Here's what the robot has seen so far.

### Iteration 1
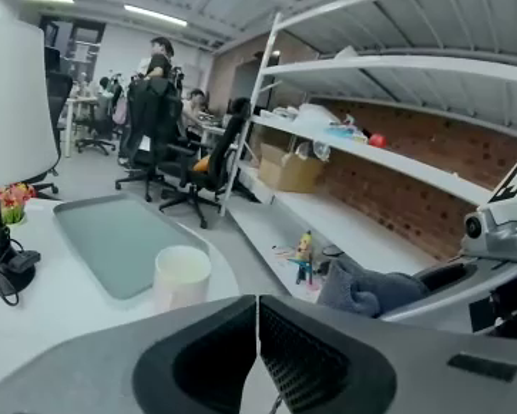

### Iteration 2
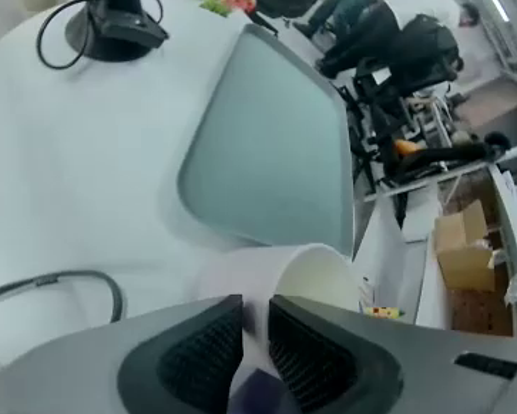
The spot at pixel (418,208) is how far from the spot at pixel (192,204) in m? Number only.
2.55

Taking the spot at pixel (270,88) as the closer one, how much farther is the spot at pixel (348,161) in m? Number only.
0.06

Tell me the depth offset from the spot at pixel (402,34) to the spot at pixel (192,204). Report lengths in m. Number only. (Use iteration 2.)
-0.87

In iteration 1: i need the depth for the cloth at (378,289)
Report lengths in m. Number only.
0.13

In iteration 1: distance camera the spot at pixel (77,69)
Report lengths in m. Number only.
3.60

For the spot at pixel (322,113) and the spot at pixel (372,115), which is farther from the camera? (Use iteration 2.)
spot at pixel (372,115)

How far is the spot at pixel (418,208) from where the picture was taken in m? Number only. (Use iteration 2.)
2.02

